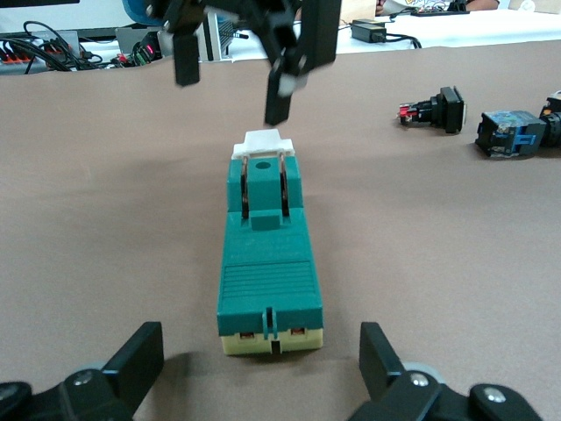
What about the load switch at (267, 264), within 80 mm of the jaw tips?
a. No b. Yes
b. Yes

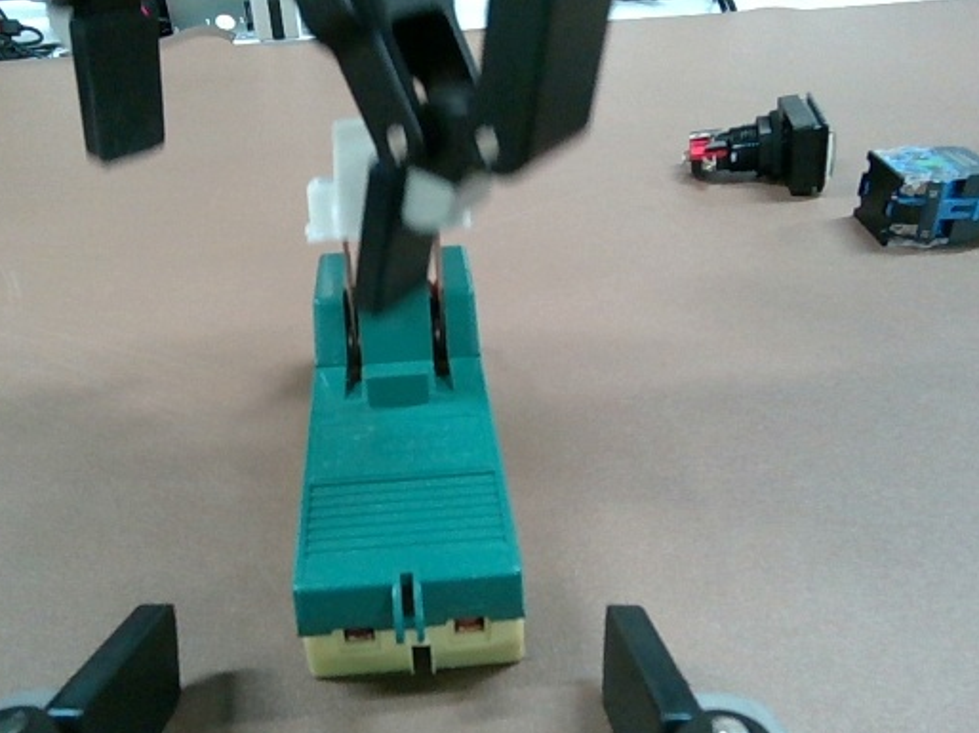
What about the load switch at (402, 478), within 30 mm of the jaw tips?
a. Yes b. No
b. No

